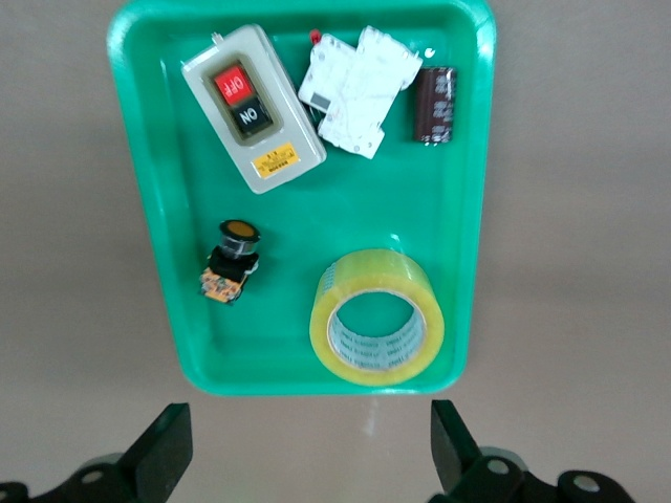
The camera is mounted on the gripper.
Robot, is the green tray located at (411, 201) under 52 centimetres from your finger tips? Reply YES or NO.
YES.
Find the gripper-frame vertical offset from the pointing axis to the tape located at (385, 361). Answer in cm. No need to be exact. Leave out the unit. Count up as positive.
-5
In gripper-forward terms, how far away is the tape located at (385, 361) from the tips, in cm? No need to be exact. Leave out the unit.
19
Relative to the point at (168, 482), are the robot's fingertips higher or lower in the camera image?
Higher.
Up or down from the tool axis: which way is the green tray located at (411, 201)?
up
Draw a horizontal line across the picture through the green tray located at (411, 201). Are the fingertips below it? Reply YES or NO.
YES.
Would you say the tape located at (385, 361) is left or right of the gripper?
right
